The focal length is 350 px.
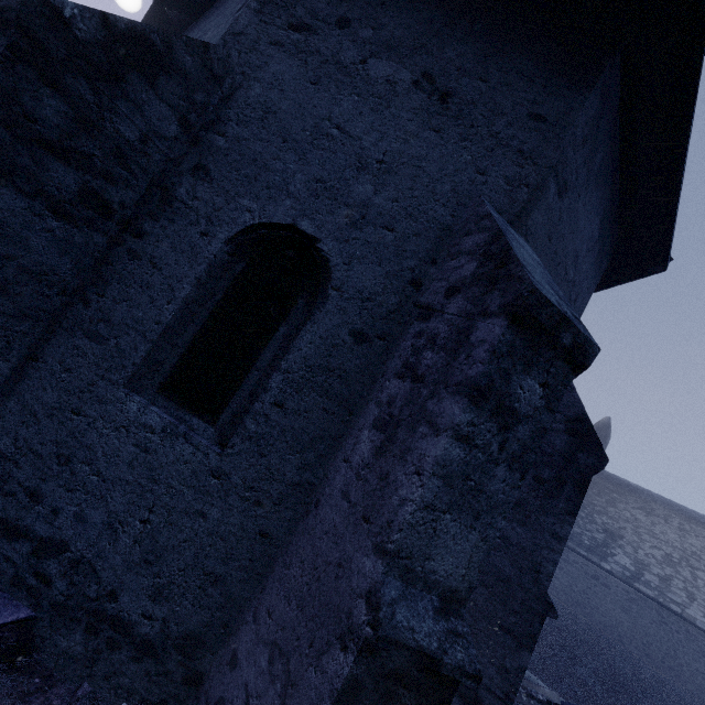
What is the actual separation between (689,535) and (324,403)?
30.3m

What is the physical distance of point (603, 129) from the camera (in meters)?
3.81

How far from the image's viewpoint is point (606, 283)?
6.20 m

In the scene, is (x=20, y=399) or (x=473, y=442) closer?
(x=473, y=442)

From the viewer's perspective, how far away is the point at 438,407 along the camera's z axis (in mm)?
2076

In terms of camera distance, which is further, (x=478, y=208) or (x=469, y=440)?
(x=478, y=208)

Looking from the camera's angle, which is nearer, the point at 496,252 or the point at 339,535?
the point at 339,535

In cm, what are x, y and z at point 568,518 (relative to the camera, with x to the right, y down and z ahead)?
(262, 201, 427)

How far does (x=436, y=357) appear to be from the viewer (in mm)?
2359

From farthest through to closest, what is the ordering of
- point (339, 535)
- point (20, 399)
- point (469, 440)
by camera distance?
point (20, 399) → point (339, 535) → point (469, 440)

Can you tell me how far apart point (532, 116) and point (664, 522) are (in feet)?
97.3

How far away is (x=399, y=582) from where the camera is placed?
5.81 ft

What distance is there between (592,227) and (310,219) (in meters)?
3.73

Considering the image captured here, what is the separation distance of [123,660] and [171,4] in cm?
902

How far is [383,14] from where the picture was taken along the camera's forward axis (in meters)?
3.46

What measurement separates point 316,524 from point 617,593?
2525 centimetres

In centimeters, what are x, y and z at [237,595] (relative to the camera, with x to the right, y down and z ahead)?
(-86, 181, 262)

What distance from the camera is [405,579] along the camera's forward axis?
1786mm

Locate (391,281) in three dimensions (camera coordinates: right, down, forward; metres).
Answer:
(0.34, -0.61, 3.03)

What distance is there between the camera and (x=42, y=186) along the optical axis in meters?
2.45

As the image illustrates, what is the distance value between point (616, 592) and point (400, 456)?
25.5m

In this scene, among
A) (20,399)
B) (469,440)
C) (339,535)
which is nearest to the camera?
(469,440)

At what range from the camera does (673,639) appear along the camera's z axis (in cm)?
1744
